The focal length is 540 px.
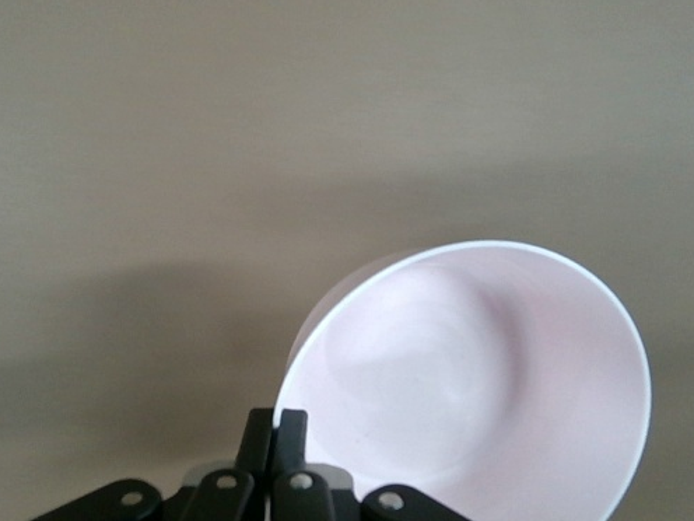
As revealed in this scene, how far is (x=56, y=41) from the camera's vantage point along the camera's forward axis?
0.278 meters

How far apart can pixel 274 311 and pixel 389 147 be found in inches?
4.90

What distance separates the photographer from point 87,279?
297mm

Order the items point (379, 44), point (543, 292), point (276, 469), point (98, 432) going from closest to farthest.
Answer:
point (276, 469) < point (543, 292) < point (98, 432) < point (379, 44)

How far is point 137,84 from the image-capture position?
0.963ft

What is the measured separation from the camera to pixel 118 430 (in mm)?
311

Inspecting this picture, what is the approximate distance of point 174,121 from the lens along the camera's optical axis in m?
0.301

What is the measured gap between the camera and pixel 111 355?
30.5cm

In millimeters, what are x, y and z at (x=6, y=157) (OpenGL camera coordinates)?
(-183, 55, -277)

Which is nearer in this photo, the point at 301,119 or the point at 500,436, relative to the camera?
the point at 500,436

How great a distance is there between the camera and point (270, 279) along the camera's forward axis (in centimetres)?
32.8

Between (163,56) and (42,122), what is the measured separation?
0.075m

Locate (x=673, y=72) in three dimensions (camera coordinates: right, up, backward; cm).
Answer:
(23.2, 13.4, -39.9)

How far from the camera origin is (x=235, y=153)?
314 mm

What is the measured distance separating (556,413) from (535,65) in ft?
0.862

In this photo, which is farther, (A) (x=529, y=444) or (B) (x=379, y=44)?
(B) (x=379, y=44)

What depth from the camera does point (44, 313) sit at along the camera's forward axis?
0.957 ft

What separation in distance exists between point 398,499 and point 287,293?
8.96 inches

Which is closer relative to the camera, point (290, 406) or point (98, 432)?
point (290, 406)

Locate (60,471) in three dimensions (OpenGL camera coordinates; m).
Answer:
(-0.167, -0.123, -0.303)

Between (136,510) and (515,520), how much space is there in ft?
0.403

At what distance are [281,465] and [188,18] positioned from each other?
0.260 metres

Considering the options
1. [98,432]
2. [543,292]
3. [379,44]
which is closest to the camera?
[543,292]
